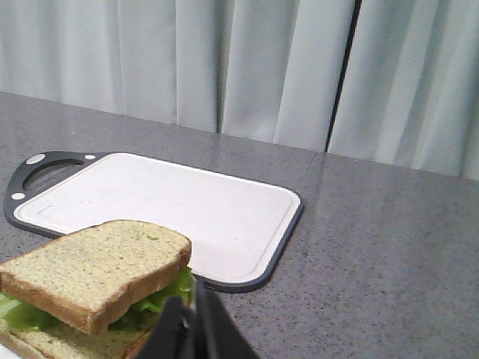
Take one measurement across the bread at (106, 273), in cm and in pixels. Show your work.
Actual size ~ 13.7 cm
Endpoints: (35, 305), (187, 238)
Apparent size = sqrt((187 - 35)**2 + (305 - 238)**2) = 166 px
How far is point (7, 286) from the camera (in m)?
0.332
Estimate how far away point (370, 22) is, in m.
0.650
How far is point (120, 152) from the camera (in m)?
0.712
